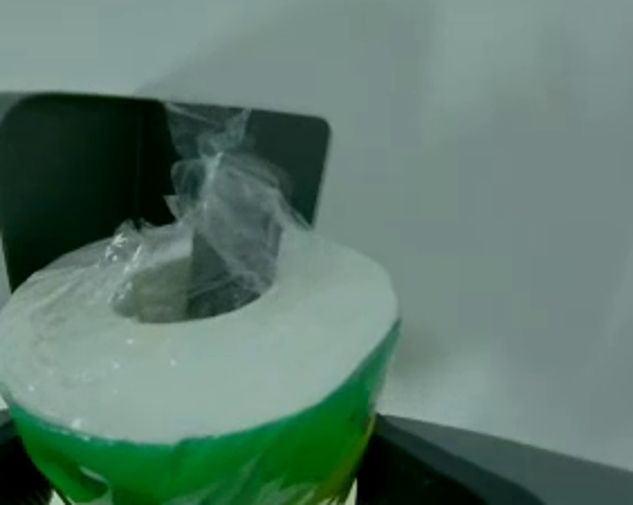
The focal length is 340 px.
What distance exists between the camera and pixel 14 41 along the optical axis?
0.11 meters

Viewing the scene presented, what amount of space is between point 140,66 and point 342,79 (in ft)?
0.29

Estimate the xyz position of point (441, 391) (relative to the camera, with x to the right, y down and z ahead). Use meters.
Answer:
(0.074, 0.078, 0.195)

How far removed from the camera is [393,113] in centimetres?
13.8

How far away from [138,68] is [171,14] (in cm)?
2.8

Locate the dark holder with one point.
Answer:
[52, 187]

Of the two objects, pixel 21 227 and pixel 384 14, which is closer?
pixel 21 227

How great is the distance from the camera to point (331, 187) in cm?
14.9

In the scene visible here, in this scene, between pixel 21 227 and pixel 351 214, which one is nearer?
pixel 21 227

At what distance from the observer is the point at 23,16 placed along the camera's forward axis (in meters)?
0.11

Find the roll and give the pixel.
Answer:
(200, 411)

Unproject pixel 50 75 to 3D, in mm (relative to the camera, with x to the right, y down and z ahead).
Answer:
(-125, -91, 120)

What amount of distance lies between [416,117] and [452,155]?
22 mm

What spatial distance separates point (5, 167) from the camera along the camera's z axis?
0.06m

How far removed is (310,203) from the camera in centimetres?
15.1

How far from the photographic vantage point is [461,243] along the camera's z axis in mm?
159

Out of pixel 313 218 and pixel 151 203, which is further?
pixel 313 218

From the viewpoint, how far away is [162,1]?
4.48 inches

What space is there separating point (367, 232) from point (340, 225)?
0.01 metres
